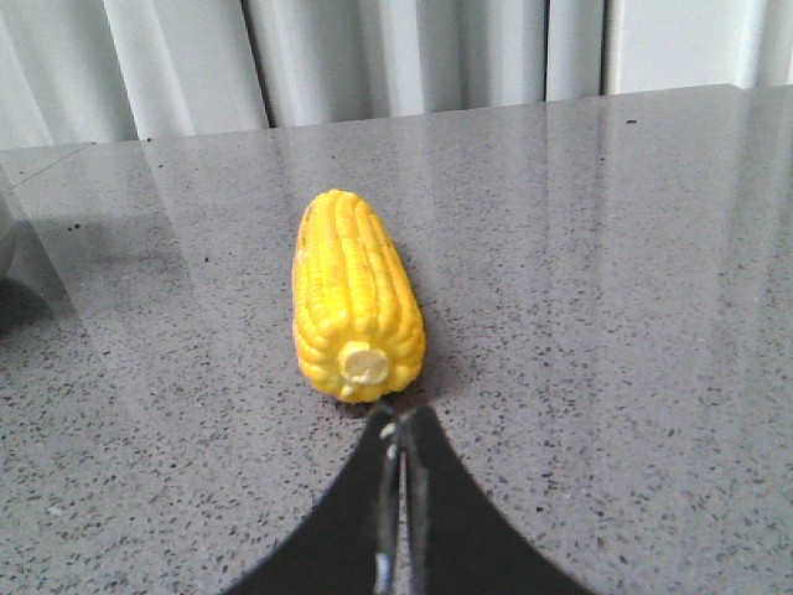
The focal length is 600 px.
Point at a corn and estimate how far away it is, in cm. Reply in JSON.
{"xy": [359, 325], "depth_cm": 21.4}
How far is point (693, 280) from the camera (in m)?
0.295
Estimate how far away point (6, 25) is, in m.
0.634
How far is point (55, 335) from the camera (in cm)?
31.7
